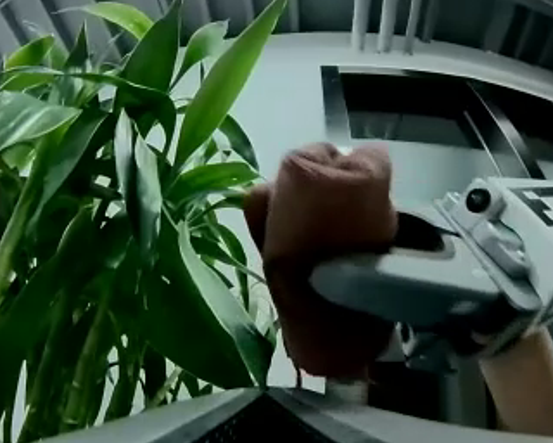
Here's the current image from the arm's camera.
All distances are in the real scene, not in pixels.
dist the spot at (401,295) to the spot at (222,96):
0.239 m
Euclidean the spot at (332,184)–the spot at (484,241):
0.118 m
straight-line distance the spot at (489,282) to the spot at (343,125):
0.835 m
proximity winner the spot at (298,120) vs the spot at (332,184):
The spot at (332,184)
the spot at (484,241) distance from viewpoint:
0.137 m
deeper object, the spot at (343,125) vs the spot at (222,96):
The spot at (343,125)
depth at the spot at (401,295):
0.113 m
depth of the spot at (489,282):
0.118 m
